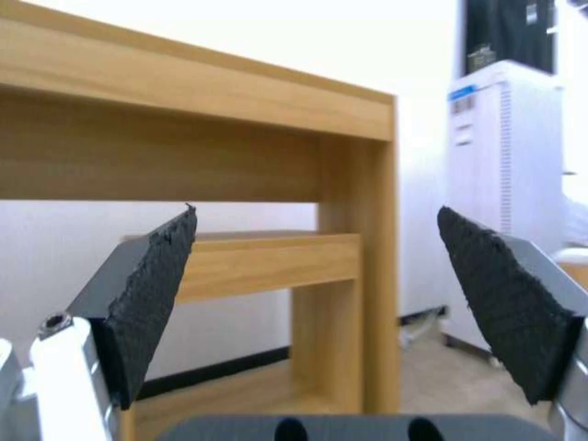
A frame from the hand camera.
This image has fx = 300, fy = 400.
Looking through the camera, the spot at column 67, row 258 is about 88.9 cm away.
The spot at column 71, row 267 is at a depth of 89.3 cm.
The estimated depth of the spot at column 84, row 233 from the camera is 90.1 cm.
The photo places the spot at column 12, row 258 at a depth of 85.4 cm.
